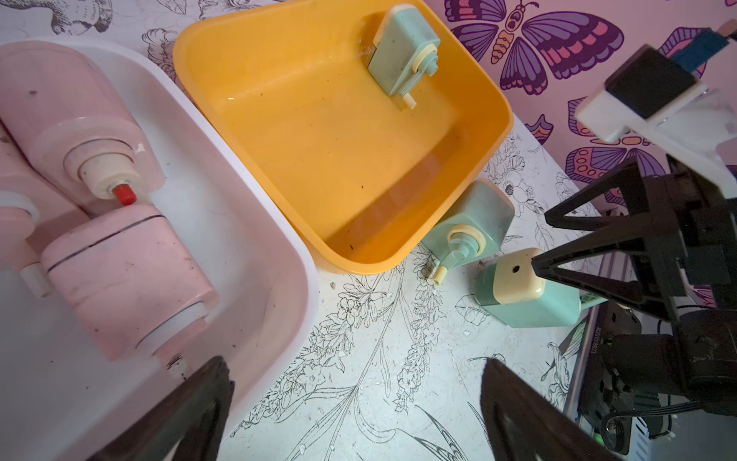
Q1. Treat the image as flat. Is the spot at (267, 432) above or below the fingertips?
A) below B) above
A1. A

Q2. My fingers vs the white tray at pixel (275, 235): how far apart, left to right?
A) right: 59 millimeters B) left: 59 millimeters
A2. B

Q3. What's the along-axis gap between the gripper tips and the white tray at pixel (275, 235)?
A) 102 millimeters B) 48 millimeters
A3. A

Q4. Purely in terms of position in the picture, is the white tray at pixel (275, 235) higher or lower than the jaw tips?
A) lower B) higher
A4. B

